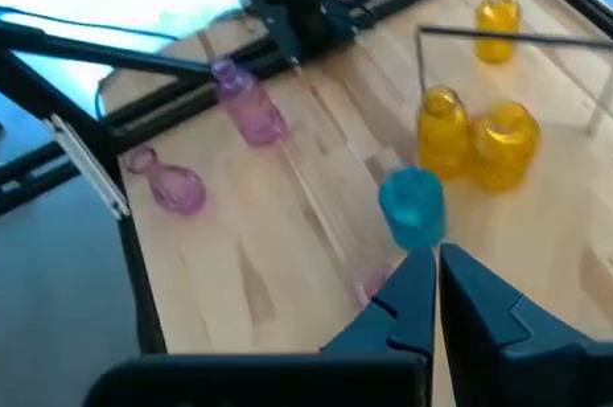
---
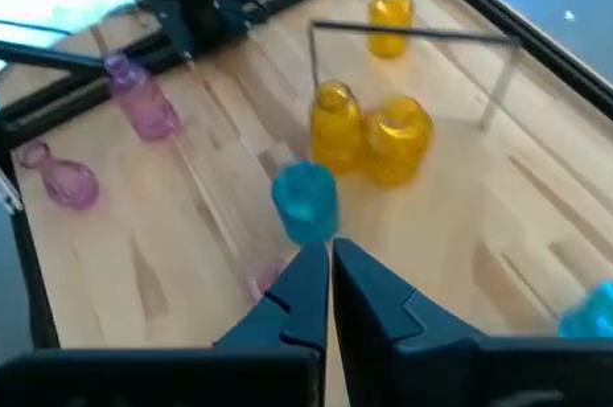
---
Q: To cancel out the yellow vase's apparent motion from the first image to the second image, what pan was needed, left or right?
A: left
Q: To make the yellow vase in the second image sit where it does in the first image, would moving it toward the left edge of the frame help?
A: no
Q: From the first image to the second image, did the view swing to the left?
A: no
